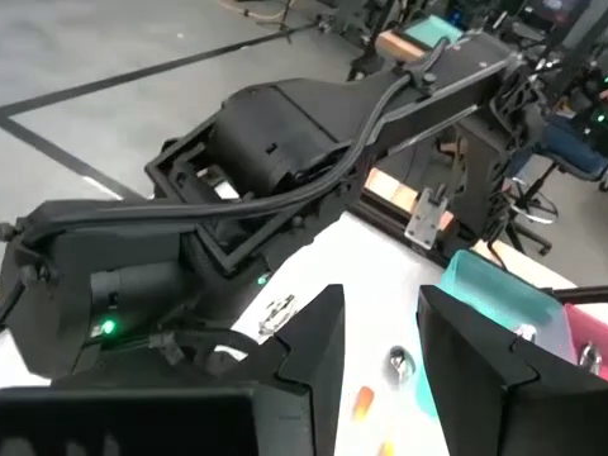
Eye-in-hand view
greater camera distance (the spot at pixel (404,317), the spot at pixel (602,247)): spot at pixel (602,247)
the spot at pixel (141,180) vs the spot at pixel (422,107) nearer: spot at pixel (422,107)
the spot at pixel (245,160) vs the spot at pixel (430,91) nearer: spot at pixel (245,160)
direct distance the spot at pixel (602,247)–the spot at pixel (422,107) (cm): 342.6
